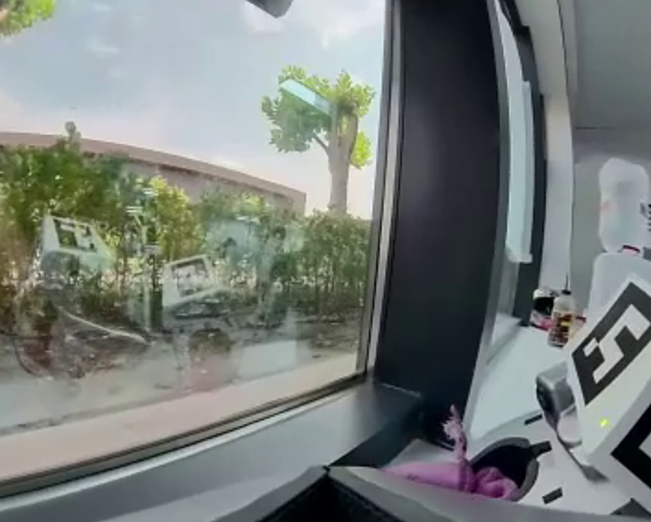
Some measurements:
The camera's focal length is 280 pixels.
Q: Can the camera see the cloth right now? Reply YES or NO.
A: YES.
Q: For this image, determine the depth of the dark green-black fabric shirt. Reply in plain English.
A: I don't see any dark green-black fabric shirt in this image.
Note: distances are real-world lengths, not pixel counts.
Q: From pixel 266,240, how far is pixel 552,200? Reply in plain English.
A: Pixel 552,200 lies at a distance from pixel 266,240 of about 2803 mm.
